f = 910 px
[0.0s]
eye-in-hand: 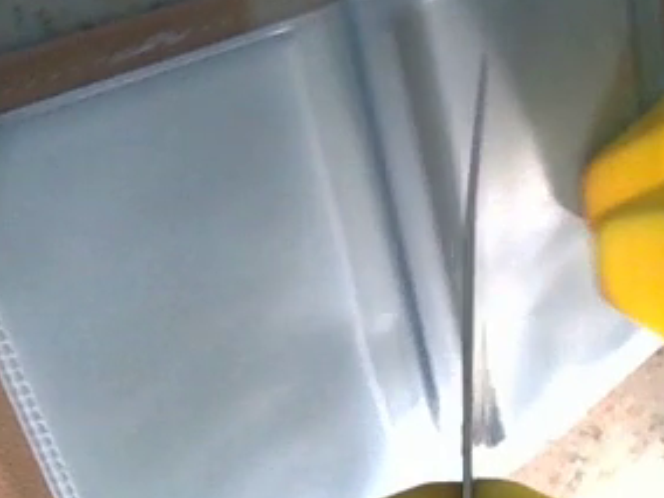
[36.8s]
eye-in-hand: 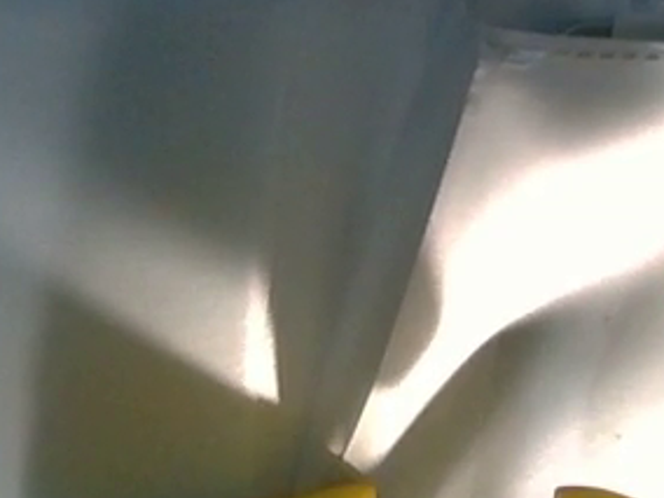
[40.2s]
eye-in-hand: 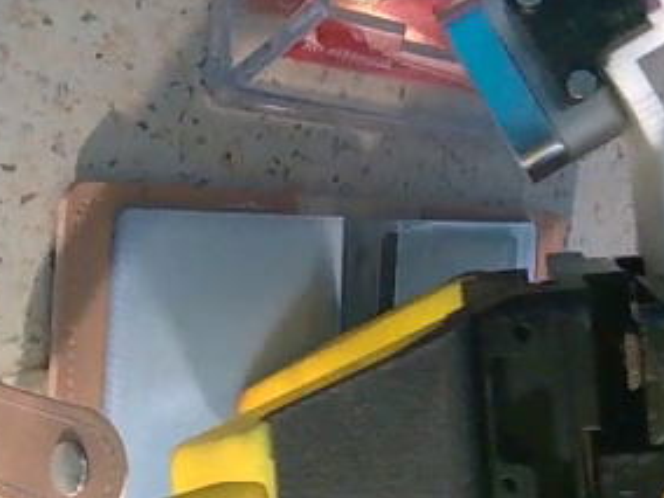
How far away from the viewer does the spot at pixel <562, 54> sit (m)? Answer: 0.163 m
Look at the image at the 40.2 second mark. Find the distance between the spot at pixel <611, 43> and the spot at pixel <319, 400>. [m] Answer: 0.083 m
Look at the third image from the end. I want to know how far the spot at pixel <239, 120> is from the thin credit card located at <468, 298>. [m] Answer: 0.055 m
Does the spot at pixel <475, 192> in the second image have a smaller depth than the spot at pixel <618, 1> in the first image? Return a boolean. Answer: True
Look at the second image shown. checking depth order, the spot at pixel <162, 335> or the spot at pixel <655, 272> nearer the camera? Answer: The spot at pixel <162, 335>
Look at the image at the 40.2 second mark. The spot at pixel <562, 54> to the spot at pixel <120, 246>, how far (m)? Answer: 0.106 m
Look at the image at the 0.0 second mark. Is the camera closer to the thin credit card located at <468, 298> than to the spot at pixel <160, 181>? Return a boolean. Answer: False
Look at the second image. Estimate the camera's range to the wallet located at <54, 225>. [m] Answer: 0.069 m
